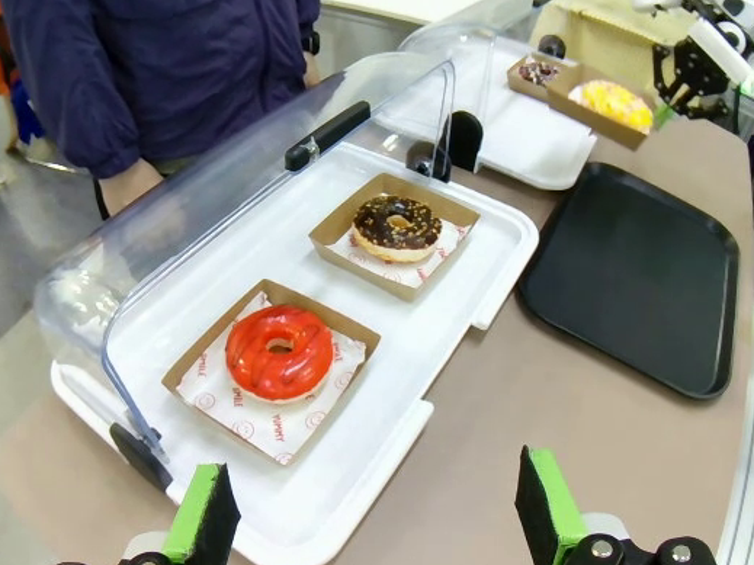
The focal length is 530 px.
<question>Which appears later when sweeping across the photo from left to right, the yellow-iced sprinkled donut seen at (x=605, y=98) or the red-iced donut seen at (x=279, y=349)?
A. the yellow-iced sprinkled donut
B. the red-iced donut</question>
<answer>A</answer>
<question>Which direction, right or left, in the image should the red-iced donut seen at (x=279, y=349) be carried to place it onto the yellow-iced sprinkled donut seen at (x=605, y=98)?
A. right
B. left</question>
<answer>A</answer>
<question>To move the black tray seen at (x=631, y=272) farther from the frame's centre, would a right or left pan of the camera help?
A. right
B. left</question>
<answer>B</answer>
